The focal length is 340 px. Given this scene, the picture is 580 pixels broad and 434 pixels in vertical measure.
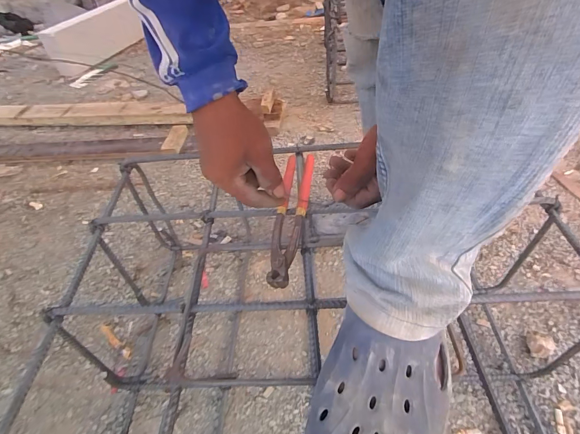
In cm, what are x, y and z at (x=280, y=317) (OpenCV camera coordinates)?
(-2.0, 20.5, 69.0)

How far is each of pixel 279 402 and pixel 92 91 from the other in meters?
1.706

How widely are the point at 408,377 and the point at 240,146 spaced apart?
254 mm

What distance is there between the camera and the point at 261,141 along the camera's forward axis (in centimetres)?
32.9

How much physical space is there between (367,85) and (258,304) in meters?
0.431

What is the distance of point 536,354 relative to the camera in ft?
1.948

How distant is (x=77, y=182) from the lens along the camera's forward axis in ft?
3.777

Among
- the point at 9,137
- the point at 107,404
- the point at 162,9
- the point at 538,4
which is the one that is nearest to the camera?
the point at 538,4

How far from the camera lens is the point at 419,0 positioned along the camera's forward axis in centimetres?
15.4

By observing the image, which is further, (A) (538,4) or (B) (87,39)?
(B) (87,39)

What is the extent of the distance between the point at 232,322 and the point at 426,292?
1.655ft

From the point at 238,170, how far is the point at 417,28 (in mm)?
209

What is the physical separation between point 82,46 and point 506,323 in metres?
2.190

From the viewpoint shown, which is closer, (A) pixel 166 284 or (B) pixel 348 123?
(A) pixel 166 284

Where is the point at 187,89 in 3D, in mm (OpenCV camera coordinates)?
(-94, -118, 311)

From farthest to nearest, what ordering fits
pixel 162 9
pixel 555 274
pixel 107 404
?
pixel 555 274 > pixel 107 404 > pixel 162 9

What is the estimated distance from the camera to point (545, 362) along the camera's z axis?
1.937 feet

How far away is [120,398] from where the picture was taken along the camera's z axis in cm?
60.0

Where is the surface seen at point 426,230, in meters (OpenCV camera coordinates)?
(0.083, 0.008, 0.205)

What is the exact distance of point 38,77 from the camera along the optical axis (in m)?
1.975

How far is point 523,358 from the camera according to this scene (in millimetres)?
601

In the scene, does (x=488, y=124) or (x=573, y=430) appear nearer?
(x=488, y=124)

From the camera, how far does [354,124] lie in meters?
1.215
